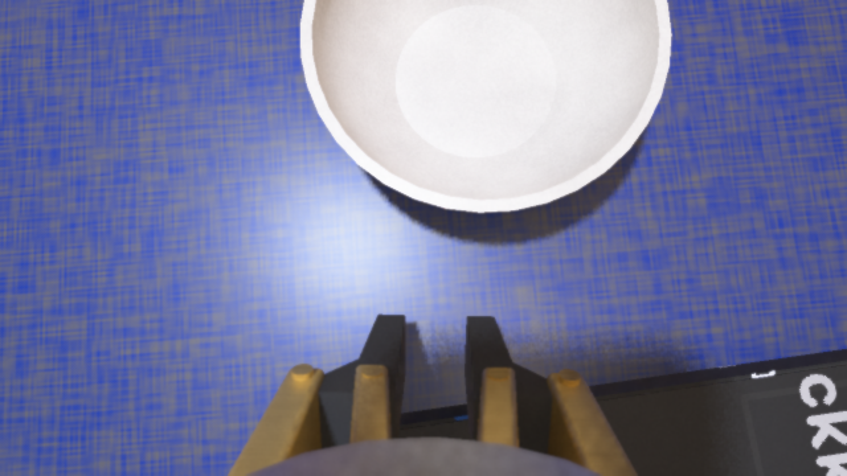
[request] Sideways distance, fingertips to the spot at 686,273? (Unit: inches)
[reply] Right by 3.0 inches
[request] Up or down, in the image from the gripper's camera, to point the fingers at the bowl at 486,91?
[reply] Up
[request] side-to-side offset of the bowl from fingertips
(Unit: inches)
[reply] Right by 0.6 inches
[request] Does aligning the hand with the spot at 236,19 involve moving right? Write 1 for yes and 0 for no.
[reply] 0
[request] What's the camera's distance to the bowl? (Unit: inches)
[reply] 6.7 inches
